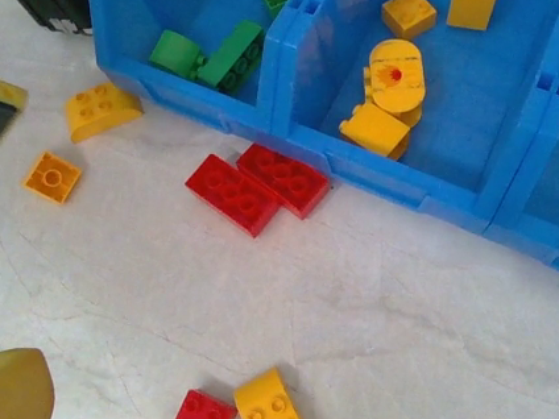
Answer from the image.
Question: If y grows downward from the top of the photo, does the small yellow lego at pixel (x=410, y=16) have a smaller y than the yellow-orange lego at pixel (x=102, y=108)?
Answer: yes

Question: Suppose the photo is turned upside down. Does the small yellow lego at pixel (x=410, y=16) end up nearer the top than the yellow-orange lego at pixel (x=102, y=108)?
Answer: no

Question: If the robot clears objects from left to right in the image, which does it pick first, the yellow-orange lego at pixel (x=102, y=108) or the small yellow lego at pixel (x=410, y=16)?
Answer: the yellow-orange lego

Question: A person faces the camera. To push the yellow-orange lego at pixel (x=102, y=108) toward the small yellow lego at pixel (x=410, y=16), which way should they slide it, their right or left?
Answer: left

